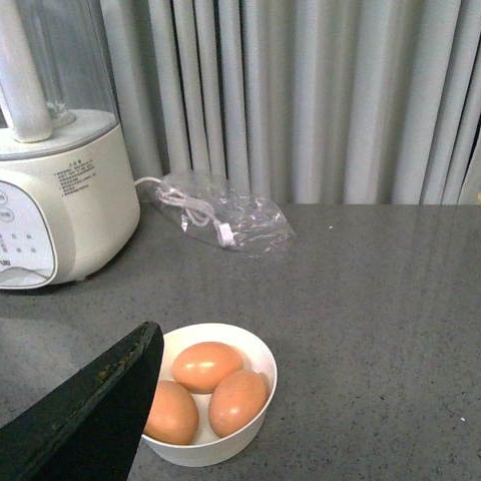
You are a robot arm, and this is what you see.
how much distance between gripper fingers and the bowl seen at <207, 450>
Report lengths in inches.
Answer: 8.2
